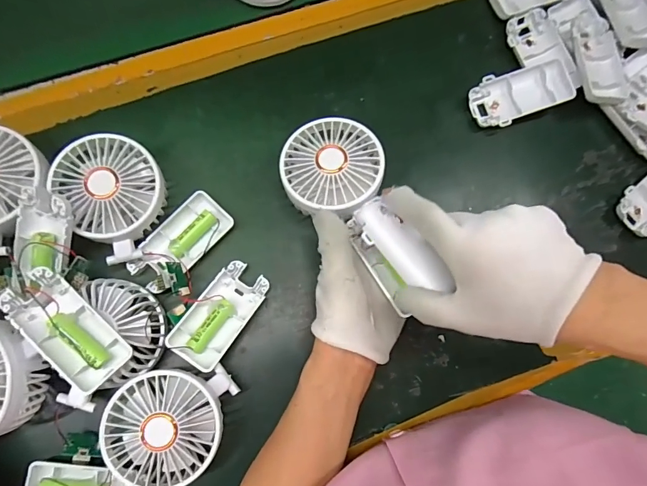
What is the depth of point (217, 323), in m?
0.327
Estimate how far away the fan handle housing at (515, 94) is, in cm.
39.7
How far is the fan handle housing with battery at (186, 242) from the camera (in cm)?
34.9
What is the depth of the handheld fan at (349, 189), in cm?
32.5
